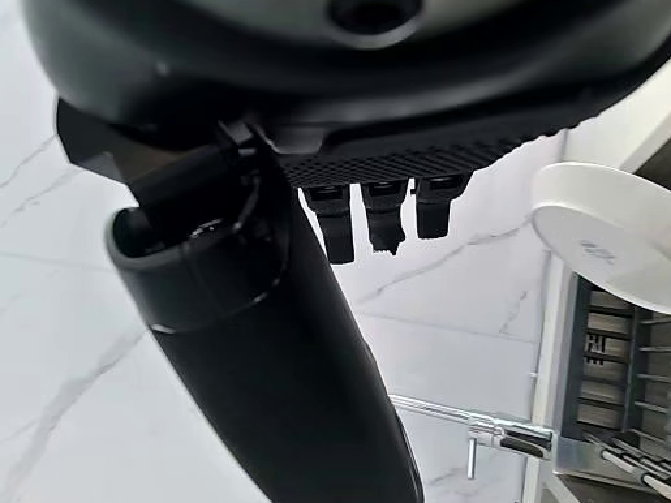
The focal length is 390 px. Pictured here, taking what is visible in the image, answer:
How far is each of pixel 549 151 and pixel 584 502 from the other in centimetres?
51.5

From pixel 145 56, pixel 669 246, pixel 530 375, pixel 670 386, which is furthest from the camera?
pixel 530 375

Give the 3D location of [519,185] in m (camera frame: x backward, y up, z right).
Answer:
(-0.659, 0.106, 0.301)

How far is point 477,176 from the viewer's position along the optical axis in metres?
0.683

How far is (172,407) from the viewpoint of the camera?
0.649 meters

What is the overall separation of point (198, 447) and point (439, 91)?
2.336 feet

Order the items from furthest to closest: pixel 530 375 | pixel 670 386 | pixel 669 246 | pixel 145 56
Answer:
pixel 530 375 > pixel 670 386 > pixel 669 246 > pixel 145 56

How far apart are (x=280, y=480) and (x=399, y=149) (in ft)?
0.203

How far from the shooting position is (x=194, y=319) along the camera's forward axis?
2.24 inches

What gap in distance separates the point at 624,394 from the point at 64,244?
3.041 feet

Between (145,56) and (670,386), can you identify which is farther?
(670,386)

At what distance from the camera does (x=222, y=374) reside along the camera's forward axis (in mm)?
60

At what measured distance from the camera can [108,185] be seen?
77.9 cm

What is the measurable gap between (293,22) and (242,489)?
0.704 meters

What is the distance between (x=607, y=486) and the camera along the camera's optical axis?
0.381 m

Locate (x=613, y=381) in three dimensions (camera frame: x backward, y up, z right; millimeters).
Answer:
(-432, -145, 310)

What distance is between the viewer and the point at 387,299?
2.213ft

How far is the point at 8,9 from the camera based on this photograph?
0.939 metres

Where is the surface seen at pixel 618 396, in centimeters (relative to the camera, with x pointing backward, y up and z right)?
(-42.6, -16.1, 31.2)

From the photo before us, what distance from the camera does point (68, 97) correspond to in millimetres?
51

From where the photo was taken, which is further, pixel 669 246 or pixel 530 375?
pixel 530 375

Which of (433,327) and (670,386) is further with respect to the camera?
(433,327)

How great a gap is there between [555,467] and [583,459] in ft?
0.101
